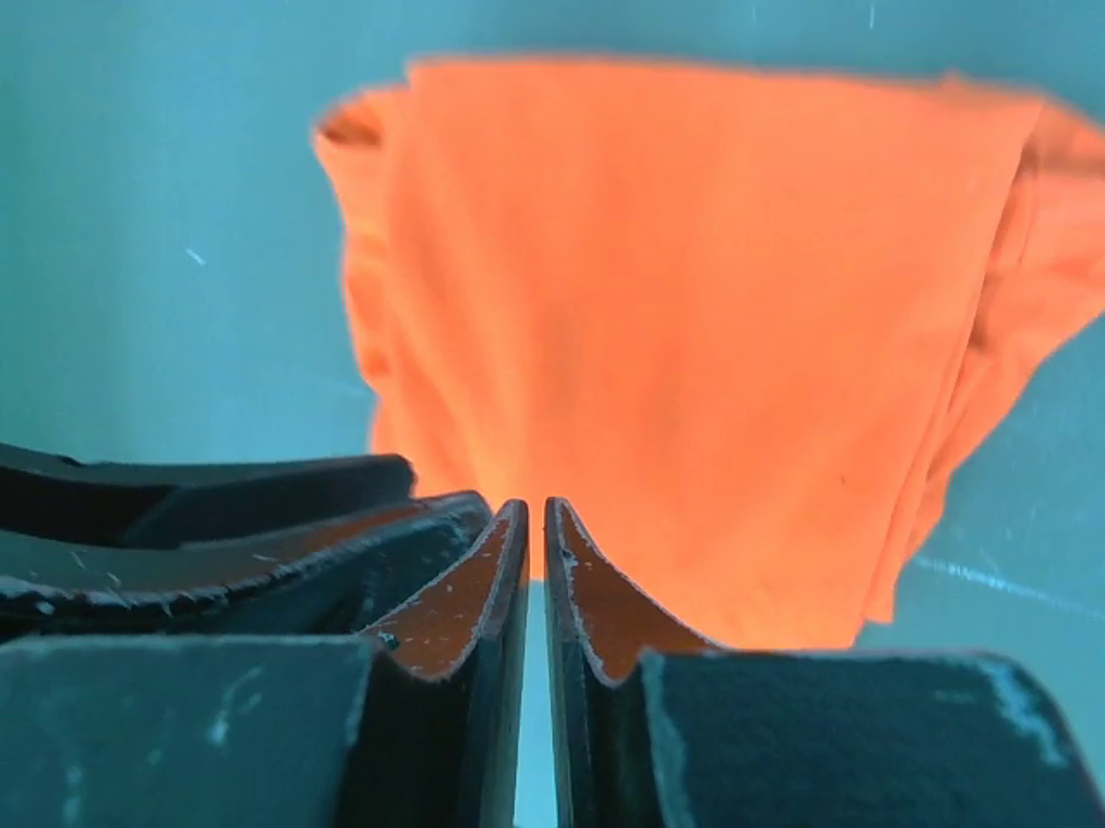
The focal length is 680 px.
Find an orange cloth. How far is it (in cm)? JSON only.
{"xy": [722, 309], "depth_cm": 21.5}
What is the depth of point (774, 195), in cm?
20.4
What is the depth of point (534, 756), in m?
0.304
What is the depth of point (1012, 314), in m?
0.199
